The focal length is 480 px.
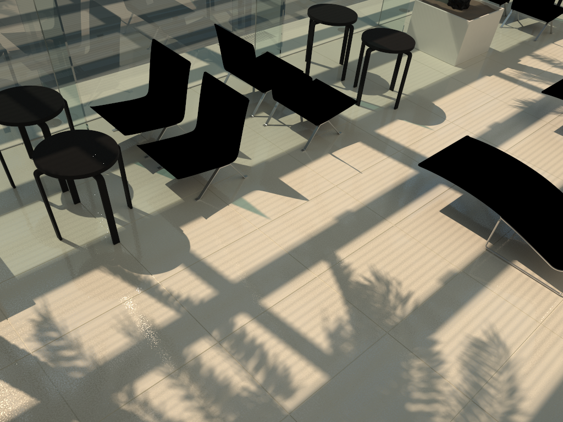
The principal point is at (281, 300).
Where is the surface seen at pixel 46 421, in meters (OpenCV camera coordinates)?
(-1.61, 0.83, 3.28)

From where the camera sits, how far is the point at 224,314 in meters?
3.99

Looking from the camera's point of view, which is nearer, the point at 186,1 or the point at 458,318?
the point at 458,318

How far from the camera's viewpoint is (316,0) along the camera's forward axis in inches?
276

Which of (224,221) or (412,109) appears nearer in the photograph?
(224,221)

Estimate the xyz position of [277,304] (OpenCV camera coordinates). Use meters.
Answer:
(-0.03, 0.03, 4.11)

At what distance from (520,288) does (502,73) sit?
4704 millimetres

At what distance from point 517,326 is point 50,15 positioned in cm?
509

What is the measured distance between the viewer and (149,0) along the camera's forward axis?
5329 mm

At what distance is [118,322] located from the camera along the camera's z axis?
3.86m

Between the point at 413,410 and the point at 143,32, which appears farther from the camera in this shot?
the point at 143,32

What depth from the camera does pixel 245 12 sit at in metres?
6.29

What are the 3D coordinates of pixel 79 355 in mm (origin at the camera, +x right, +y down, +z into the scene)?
(-1532, 418, 3635)

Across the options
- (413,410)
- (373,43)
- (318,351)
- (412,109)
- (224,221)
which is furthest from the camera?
(412,109)

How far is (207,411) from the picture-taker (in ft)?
11.2

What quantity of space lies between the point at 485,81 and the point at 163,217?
5.52m

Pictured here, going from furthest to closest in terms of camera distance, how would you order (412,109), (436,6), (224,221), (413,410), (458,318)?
(436,6) > (412,109) > (224,221) > (458,318) > (413,410)

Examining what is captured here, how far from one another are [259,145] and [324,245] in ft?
5.84

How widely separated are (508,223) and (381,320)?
158cm

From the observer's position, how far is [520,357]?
12.9 ft

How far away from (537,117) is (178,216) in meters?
5.20

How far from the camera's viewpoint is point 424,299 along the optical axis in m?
4.27

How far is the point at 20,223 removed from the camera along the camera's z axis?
450 centimetres
